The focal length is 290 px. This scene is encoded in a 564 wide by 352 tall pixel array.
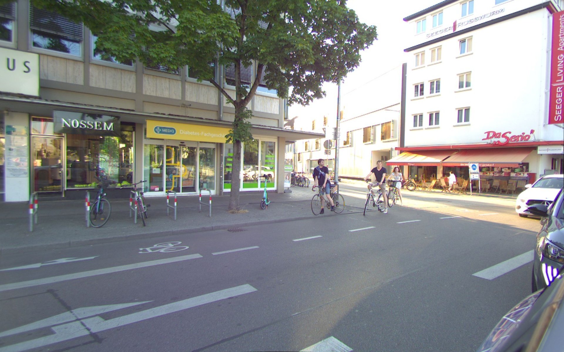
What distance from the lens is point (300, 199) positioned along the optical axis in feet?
44.5

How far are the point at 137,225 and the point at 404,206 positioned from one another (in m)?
9.92

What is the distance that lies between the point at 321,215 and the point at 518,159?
1685cm

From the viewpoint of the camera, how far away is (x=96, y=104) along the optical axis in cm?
1117

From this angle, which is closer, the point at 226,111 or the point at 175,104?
the point at 175,104

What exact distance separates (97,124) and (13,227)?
4.06 metres

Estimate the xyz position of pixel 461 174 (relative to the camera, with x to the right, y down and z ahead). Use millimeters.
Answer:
(16751, 123, 26620)

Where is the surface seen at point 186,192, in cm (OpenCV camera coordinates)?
(-420, 89, 1333)

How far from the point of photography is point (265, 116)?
15.6m

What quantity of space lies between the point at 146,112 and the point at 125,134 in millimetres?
3043

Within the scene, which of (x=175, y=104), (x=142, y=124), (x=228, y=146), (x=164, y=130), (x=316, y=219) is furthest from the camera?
(x=228, y=146)

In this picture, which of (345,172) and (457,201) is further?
(345,172)

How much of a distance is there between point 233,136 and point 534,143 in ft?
72.2

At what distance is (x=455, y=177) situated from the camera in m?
21.9

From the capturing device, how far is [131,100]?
1187 cm

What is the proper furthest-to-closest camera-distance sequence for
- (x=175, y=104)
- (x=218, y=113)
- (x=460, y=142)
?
(x=460, y=142), (x=218, y=113), (x=175, y=104)

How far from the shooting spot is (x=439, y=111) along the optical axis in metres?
26.6

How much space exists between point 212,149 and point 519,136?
20675 millimetres

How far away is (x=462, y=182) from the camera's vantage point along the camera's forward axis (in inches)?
901

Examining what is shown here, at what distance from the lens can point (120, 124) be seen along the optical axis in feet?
37.6

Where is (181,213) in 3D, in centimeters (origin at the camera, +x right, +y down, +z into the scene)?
(-307, 123, 920)

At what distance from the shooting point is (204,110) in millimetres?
13656

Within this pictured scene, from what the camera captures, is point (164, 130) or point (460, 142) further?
point (460, 142)
